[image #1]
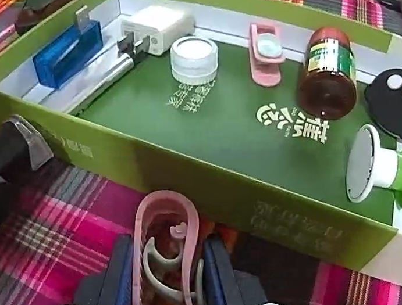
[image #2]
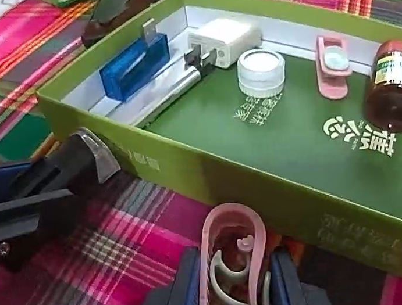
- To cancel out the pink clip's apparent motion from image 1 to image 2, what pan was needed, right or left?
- Right.
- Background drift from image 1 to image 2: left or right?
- Right.
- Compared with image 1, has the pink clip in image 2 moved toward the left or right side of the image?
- Right.
